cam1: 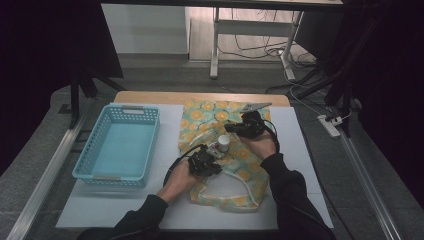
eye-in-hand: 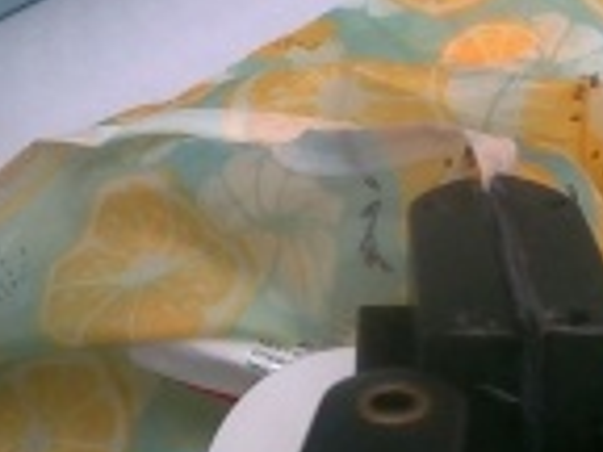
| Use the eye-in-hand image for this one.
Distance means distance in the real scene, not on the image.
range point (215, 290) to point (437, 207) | 0.07 meters. |
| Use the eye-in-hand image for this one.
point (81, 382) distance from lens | 0.22 meters. |
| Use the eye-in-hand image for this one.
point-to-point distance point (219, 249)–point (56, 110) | 0.15 meters. |
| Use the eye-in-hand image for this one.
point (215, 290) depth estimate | 0.18 meters. |
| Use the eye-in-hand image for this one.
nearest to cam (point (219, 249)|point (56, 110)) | Point (219, 249). |
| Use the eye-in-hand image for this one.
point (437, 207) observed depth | 0.12 meters. |
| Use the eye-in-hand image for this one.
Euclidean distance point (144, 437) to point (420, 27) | 0.15 meters. |
